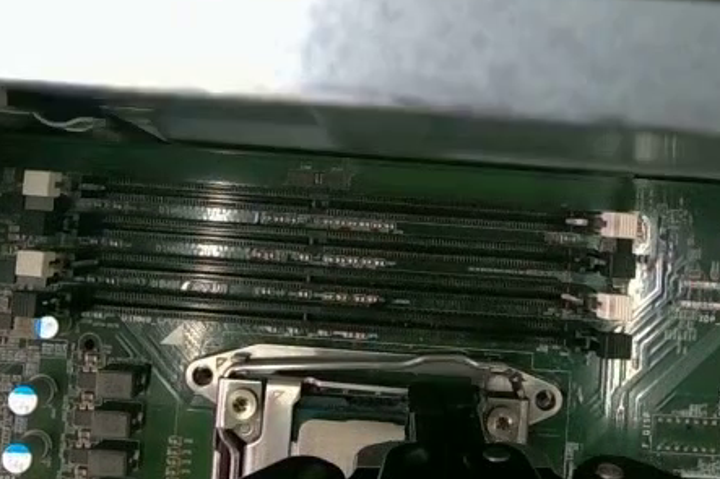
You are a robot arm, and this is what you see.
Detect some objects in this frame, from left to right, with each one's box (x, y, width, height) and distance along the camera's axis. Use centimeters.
blue silver capacitor: [0, 430, 52, 46], 17.0 cm
black memory slot: [60, 284, 530, 57], 17.2 cm
black memory slot: [73, 193, 523, 51], 17.7 cm
black memory slot: [78, 231, 518, 50], 17.4 cm
black memory slot: [80, 270, 482, 47], 17.6 cm
black memory slot: [85, 180, 508, 51], 17.8 cm

